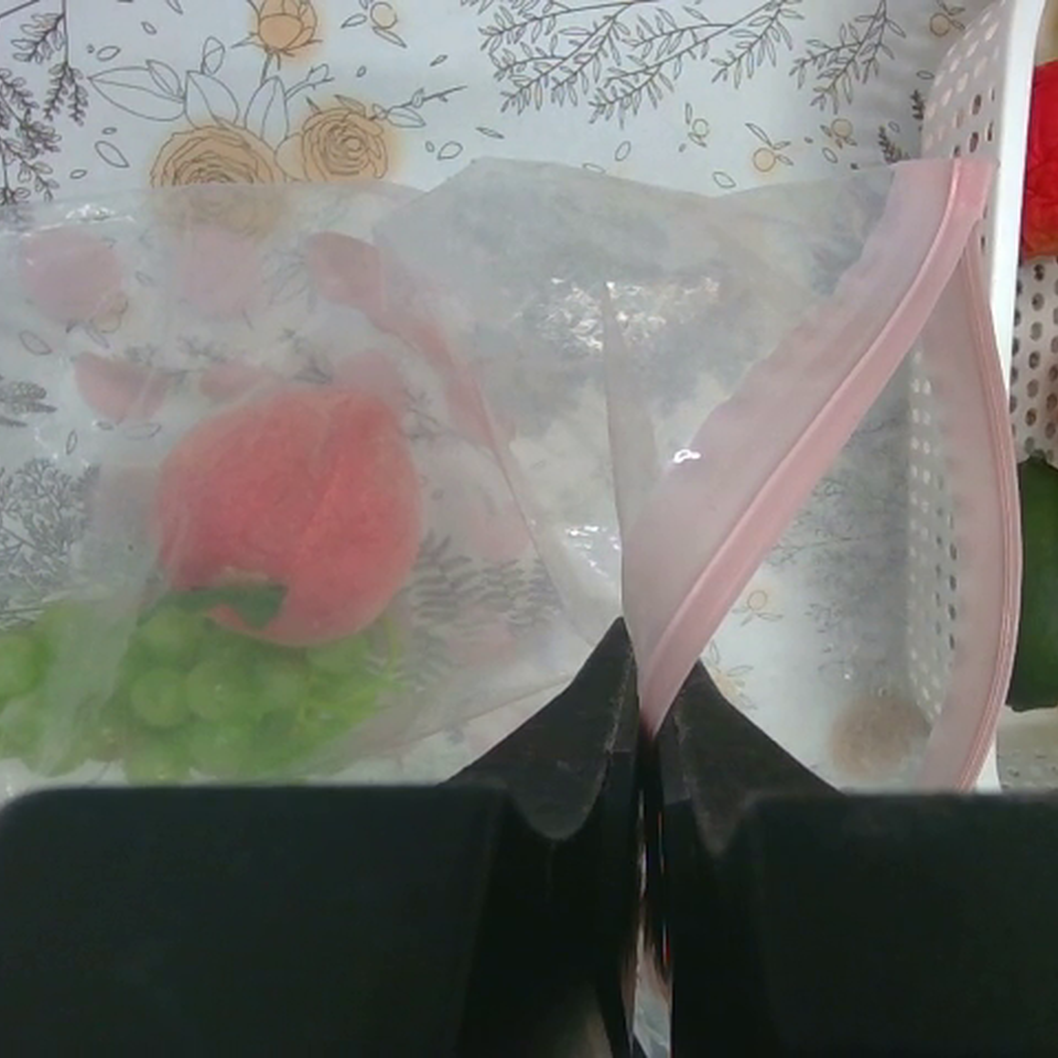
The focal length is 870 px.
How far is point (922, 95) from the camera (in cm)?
32.9
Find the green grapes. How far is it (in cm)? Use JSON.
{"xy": [179, 684], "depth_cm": 27.9}
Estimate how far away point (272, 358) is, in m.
0.278
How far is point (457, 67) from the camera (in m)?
0.282
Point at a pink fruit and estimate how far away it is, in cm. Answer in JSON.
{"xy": [287, 508], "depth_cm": 27.6}
